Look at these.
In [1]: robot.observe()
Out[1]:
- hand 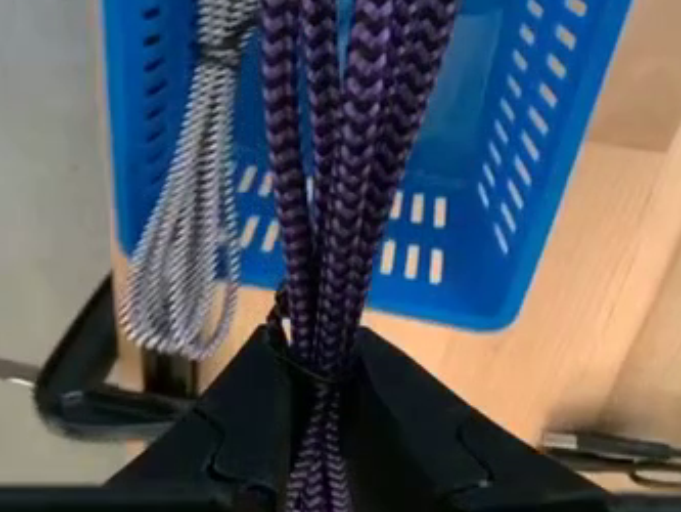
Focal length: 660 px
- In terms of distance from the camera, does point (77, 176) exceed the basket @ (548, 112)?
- yes
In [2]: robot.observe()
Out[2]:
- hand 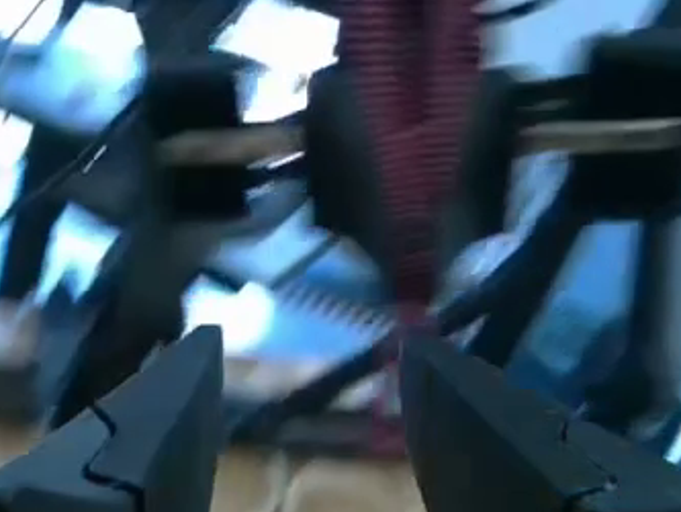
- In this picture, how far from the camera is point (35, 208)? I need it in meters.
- Point (35, 208) sits about 0.911 m away.
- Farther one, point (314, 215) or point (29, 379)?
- Point (29, 379) sits farther back.
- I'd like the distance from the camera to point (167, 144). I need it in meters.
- Approximately 0.235 m.
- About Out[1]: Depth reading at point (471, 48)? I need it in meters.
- I'd say 0.200 m.
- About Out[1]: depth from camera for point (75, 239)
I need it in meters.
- I'd estimate 1.317 m.
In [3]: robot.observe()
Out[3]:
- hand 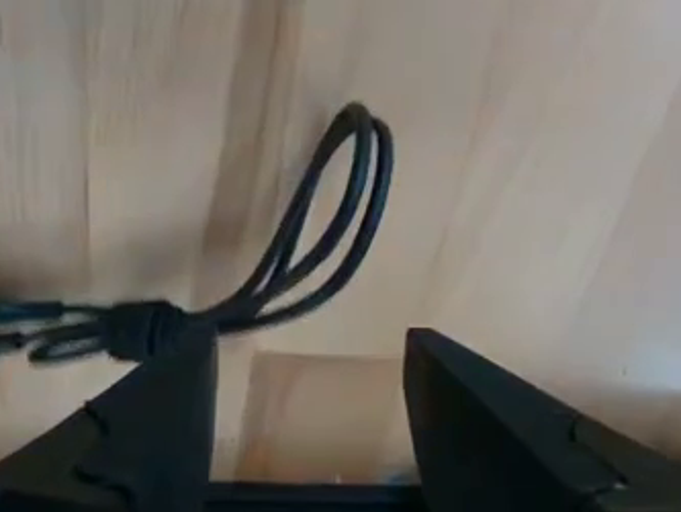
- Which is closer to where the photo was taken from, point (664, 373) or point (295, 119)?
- Should be point (295, 119).
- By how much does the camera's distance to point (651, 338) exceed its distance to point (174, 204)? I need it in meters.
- Around 0.056 m deeper.
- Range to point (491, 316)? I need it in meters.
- It's roughly 0.204 m from the lens.
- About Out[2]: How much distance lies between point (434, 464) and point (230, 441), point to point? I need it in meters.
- roughly 0.564 m
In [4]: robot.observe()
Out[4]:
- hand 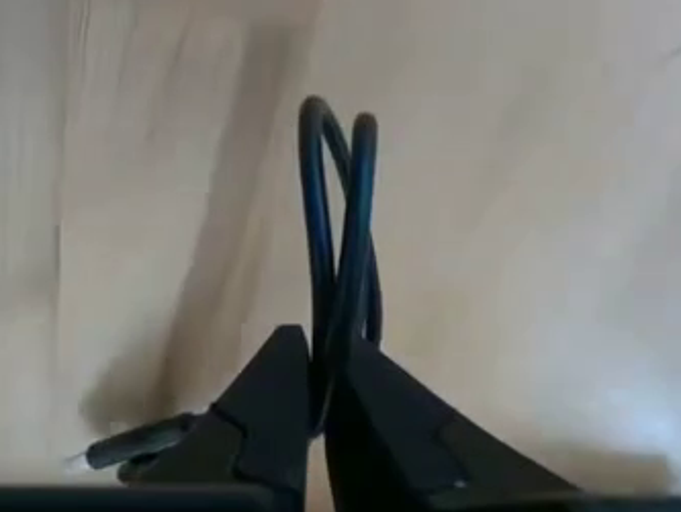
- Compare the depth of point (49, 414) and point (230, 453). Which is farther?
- Point (49, 414) is farther.
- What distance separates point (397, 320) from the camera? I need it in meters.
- 0.177 m.
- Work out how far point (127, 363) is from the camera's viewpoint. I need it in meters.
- Approximately 0.167 m.
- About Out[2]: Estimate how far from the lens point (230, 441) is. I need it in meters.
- About 0.624 m from the camera.
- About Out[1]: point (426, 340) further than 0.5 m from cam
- no
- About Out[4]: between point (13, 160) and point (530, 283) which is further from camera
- Looks like point (530, 283).
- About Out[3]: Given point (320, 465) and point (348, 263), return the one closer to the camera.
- Point (348, 263), it seems.
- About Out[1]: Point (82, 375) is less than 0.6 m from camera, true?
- yes
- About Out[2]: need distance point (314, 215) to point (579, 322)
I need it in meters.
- Somewhere around 1.780 m.
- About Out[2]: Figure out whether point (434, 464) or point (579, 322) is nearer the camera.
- That would be point (434, 464).
